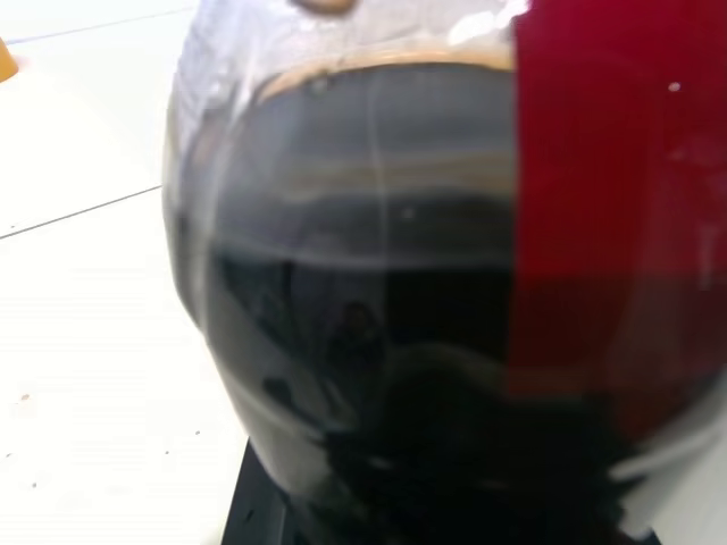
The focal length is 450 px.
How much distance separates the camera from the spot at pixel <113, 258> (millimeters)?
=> approx. 192 mm
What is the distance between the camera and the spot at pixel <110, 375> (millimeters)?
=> approx. 149 mm
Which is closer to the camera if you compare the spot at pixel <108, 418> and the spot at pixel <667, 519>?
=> the spot at pixel <108, 418>
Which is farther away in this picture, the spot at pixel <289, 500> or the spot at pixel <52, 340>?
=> the spot at pixel <52, 340>
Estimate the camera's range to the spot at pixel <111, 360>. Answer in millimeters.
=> approx. 153 mm
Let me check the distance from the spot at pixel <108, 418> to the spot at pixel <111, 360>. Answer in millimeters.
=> approx. 22 mm
